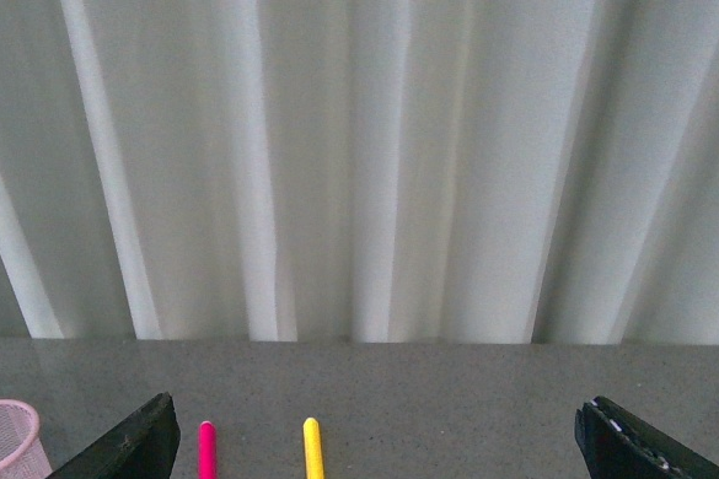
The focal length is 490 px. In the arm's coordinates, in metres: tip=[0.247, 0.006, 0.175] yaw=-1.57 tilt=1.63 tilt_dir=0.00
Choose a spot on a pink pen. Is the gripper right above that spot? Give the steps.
Pink pen: at (208, 453)
Going straight down, the gripper lands: below the image
Gap right in the image ≈ -0.131 m
Gap up in the image ≈ 0.270 m
Image right, in the arm's axes = (cos(yaw), sin(yaw)) = (cos(-1.57), sin(-1.57)) = (0.001, -1.000)
Image up, in the arm's axes = (-sin(yaw), cos(yaw)) = (1.000, 0.001)
Move = gap right × image right + gap up × image up = -0.131 × (0.001, -1.000) + 0.270 × (1.000, 0.001) = (0.270, 0.131) m
New position = tip + move = (0.247, 0.006) + (0.270, 0.131) = (0.517, 0.137) m
Distance to move = √(0.270² + 0.131²) = 0.300 m
Lined up (within 0.02 m)? 0.300 ≥ 0.02, so no
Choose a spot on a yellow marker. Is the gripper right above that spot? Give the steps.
Yellow marker: at (314, 466)
Going straight down, the gripper lands: below the image
Gap right in the image ≈ -0.030 m
Gap up in the image ≈ 0.256 m
Image right, in the arm's axes = (cos(yaw), sin(yaw)) = (cos(-1.57), sin(-1.57)) = (0.001, -1.000)
Image up, in the arm's axes = (-sin(yaw), cos(yaw)) = (1.000, 0.001)
Move = gap right × image right + gap up × image up = -0.030 × (0.001, -1.000) + 0.256 × (1.000, 0.001) = (0.256, 0.030) m
New position = tip + move = (0.247, 0.006) + (0.256, 0.030) = (0.503, 0.036) m
Distance to move = √(0.256² + 0.030²) = 0.258 m
Lined up (within 0.02 m)? 0.258 ≥ 0.02, so no
